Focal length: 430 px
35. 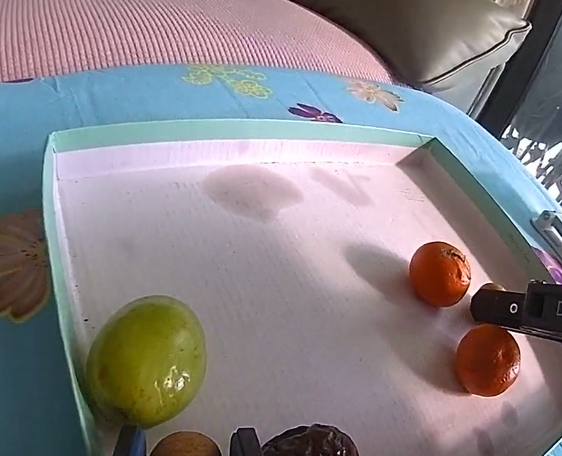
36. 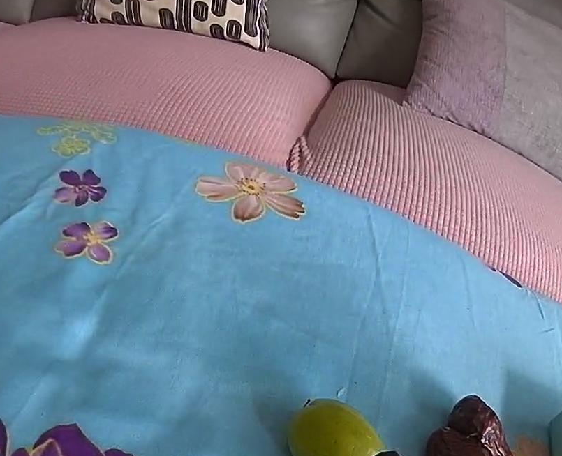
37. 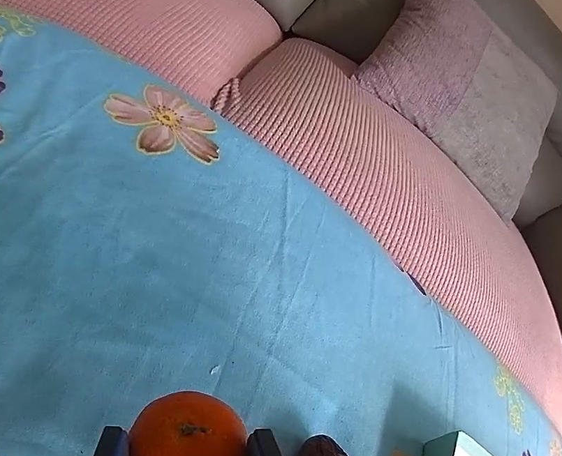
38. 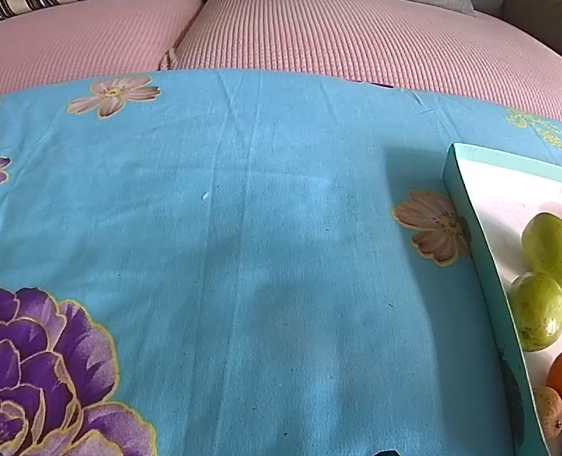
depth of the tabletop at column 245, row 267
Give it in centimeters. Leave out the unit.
23
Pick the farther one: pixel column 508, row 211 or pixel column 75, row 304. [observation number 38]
pixel column 508, row 211
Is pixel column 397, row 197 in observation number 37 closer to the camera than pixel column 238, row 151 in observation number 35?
No
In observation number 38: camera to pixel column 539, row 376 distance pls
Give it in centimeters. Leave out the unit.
19
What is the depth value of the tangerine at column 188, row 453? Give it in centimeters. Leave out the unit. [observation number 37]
10
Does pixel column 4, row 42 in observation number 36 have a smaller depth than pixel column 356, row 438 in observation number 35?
No
